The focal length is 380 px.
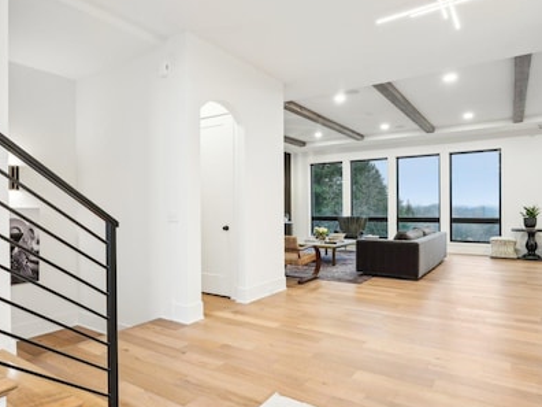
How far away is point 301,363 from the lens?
2822mm

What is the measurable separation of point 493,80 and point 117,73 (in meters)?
5.36

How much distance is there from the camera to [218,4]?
3.31m

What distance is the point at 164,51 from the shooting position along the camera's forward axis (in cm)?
397

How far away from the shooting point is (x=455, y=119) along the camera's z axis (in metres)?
8.19

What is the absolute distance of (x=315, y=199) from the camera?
11.9 m

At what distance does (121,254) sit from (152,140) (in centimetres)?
145

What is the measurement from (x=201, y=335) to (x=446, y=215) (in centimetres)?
818

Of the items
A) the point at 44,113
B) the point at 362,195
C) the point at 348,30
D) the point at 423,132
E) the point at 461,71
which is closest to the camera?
the point at 348,30

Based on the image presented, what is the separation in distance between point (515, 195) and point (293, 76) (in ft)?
22.6

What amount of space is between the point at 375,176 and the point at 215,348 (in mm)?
8647

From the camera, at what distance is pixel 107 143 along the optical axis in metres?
4.55

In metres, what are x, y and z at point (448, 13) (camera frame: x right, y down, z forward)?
(1.59, -1.71, 3.47)

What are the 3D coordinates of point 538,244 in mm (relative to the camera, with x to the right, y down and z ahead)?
(6038, 932, 8719)

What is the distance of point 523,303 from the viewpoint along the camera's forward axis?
459cm

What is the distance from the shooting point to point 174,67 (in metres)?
3.88

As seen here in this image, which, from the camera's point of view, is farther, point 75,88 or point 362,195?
point 362,195

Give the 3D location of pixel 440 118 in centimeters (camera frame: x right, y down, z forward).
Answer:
(354, -178, 809)

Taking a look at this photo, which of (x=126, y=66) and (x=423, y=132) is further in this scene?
(x=423, y=132)

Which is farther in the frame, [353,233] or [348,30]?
[353,233]

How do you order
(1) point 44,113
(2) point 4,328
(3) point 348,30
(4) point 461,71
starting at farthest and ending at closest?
(4) point 461,71
(1) point 44,113
(3) point 348,30
(2) point 4,328

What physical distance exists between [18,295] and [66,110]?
232 centimetres

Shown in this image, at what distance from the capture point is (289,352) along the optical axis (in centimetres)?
303
